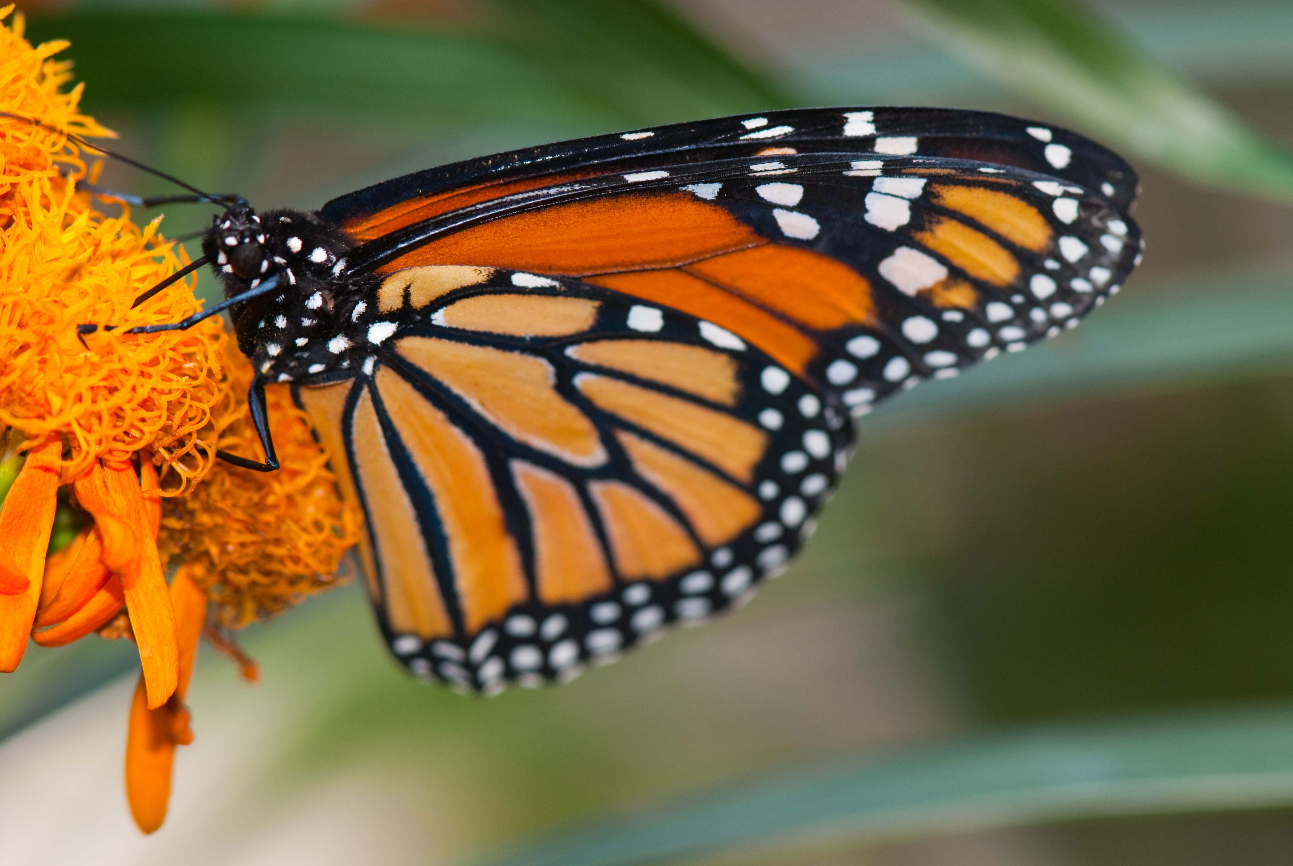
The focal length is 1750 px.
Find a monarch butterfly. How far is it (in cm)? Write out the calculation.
Position in the image: (643, 356)
Edges: (224, 457), (1131, 185)
Apparent size = √((1131 − 224)² + (457 − 185)²) = 947 px
True size ≈ 6.2 cm
Distance = focal length × true size ÷ apparent size = 1750 × 6.2 ÷ 947 = 11.5 cm
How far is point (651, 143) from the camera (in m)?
0.104
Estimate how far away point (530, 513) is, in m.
0.123
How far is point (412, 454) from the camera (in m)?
0.117
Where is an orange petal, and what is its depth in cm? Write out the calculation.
Position in the image: (162, 720)
Edges: (139, 826), (193, 583)
Apparent size = √((193 − 139)² + (826 − 583)²) = 249 px
True size ≈ 1.4 cm
Distance = focal length × true size ÷ apparent size = 1750 × 1.4 ÷ 249 = 9.8 cm
